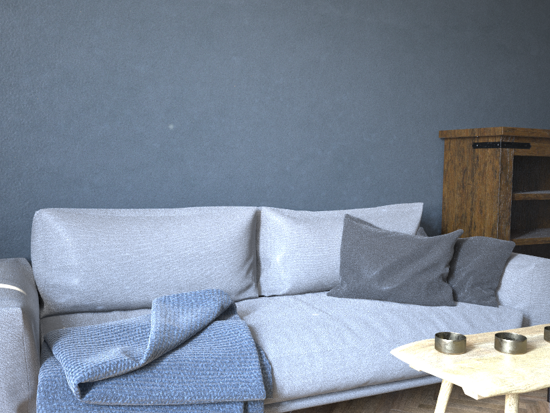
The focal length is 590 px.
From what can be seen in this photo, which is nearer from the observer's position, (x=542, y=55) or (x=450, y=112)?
(x=450, y=112)

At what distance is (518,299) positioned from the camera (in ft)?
7.98

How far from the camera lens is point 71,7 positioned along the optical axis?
2392 mm

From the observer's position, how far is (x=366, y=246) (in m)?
2.45

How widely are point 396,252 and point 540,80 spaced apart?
1.86 meters

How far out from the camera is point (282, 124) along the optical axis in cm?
283

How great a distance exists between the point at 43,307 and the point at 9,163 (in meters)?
0.60

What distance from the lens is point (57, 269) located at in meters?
2.11

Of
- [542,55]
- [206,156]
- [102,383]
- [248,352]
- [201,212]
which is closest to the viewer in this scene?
[102,383]

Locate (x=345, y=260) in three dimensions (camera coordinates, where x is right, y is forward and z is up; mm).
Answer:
(292, 2459, -223)

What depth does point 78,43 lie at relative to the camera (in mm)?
2413

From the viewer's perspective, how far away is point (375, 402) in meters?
2.44

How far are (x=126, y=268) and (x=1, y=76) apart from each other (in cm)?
90

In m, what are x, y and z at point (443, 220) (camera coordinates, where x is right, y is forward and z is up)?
(0.93, 3.25, -0.08)

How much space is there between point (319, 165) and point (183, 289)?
102 centimetres

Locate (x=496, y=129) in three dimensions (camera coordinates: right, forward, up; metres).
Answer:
(1.07, 2.84, 0.37)

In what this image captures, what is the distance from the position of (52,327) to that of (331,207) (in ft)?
4.87

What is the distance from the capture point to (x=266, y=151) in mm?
2806

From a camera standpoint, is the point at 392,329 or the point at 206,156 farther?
the point at 206,156

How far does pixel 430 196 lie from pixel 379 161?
1.28 ft

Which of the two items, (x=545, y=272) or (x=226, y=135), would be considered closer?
(x=545, y=272)

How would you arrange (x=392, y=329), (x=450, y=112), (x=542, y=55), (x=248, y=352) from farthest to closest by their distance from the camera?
1. (x=542, y=55)
2. (x=450, y=112)
3. (x=392, y=329)
4. (x=248, y=352)

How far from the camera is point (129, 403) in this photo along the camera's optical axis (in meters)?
1.59
